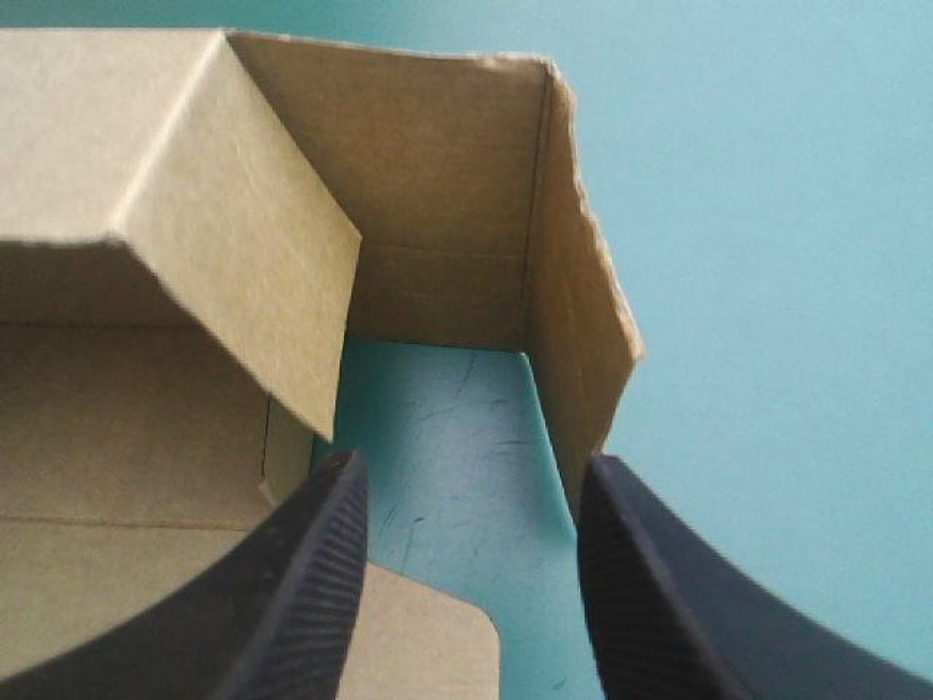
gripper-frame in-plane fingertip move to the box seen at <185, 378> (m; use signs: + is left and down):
+0.140, +0.083
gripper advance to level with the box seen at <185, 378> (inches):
8.7
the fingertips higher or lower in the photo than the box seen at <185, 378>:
lower
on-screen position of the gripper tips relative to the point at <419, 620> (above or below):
above
